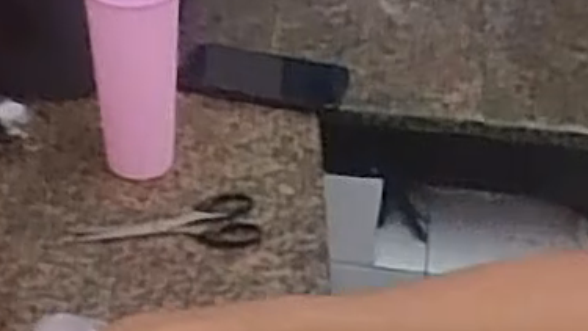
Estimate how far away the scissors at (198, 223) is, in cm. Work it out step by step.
Edge pixels: (72, 233), (262, 233)
Real span across the view ≈ 16.0 cm
Apparent span = 262 − 72 = 190 px
Focal length ≈ 1040 px
Depth = focal length × real span / apparent span = 1040 × 16.0 / 190 = 87.6 cm
